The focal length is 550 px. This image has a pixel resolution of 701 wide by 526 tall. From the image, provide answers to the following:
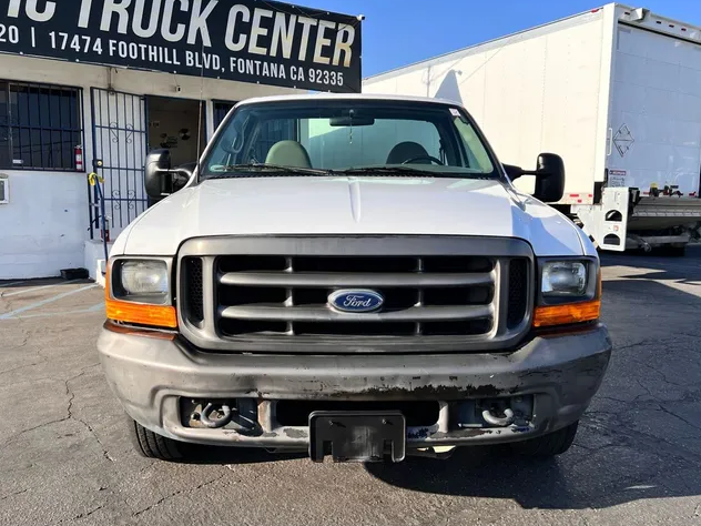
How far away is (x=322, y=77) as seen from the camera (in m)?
11.1

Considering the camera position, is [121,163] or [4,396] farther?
[121,163]

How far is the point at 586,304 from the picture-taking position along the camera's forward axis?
7.87 feet

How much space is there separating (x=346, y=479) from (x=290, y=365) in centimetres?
95

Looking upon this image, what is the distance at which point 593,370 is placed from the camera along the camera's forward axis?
228 centimetres

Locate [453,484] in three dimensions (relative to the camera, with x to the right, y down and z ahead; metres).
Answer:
(0.50, 1.07, 2.72)

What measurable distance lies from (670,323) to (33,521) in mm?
6294

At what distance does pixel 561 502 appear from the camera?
2.58 meters

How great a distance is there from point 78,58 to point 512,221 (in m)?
8.70

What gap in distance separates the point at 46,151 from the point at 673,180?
35.6 ft

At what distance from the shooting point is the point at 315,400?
210cm

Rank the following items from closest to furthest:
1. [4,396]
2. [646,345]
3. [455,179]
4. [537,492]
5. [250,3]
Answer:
[537,492]
[455,179]
[4,396]
[646,345]
[250,3]

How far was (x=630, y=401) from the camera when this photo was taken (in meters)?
3.86

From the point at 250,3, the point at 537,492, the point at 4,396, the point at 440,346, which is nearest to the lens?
the point at 440,346

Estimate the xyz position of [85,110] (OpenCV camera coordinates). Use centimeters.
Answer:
(-466, -269, 969)

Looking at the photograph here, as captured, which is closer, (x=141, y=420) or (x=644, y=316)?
(x=141, y=420)

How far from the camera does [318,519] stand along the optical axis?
7.95 feet

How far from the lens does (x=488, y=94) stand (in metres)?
9.89

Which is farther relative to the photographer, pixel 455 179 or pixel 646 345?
pixel 646 345

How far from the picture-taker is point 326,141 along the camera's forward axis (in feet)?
12.6

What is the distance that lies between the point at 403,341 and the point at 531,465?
4.06 feet

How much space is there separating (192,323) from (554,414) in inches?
59.0

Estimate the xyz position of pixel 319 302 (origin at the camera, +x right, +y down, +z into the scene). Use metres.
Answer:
(-0.13, 0.16, 2.28)
